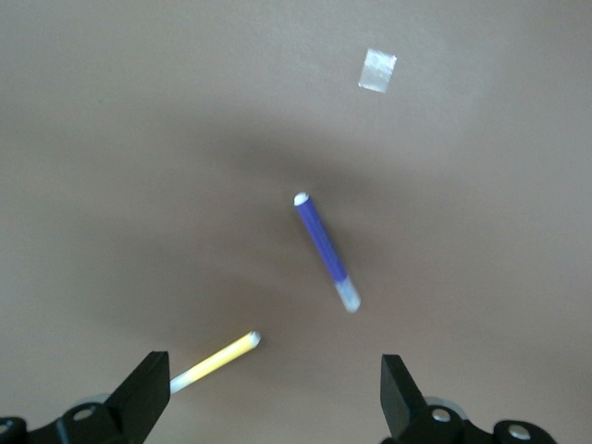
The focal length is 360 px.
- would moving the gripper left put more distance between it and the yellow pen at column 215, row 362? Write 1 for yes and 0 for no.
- 0
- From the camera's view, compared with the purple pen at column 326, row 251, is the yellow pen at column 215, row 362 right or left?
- Left
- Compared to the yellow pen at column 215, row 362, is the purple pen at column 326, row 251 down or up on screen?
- Up
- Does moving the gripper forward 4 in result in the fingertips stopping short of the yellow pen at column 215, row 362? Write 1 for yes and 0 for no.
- 1
